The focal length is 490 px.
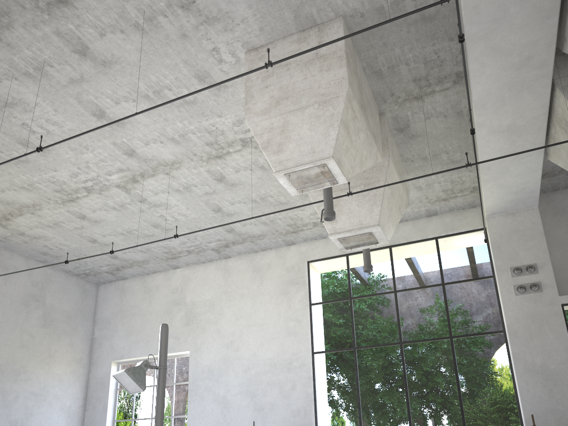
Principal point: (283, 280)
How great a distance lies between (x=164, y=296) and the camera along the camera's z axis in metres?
19.5

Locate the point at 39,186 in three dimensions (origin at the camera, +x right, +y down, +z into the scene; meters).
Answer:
(-6.79, -2.61, 13.51)

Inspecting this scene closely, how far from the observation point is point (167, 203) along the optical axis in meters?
14.6

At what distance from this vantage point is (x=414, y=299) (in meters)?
33.1

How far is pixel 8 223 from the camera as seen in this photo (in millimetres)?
15499

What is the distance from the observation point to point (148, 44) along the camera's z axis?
8994 millimetres

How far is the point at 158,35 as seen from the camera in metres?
8.82

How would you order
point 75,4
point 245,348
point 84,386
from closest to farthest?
1. point 75,4
2. point 245,348
3. point 84,386

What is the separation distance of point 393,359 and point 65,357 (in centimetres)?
1641

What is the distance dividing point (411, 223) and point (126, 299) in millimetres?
11825

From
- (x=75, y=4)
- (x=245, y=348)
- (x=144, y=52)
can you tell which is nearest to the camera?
(x=75, y=4)

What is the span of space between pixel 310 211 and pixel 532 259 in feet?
21.4

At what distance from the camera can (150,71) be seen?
962cm

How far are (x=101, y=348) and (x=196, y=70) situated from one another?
13.7m

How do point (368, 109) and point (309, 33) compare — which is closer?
point (309, 33)

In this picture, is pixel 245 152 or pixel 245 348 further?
pixel 245 348

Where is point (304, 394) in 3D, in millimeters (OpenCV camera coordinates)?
(660, 3693, 15875)

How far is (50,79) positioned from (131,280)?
1155cm

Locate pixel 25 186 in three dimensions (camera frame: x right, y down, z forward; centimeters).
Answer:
(-715, -261, 1349)

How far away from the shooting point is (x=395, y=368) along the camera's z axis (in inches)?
1029

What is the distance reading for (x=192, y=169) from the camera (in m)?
12.9

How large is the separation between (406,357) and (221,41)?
68.8 ft

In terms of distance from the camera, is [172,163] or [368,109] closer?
[368,109]
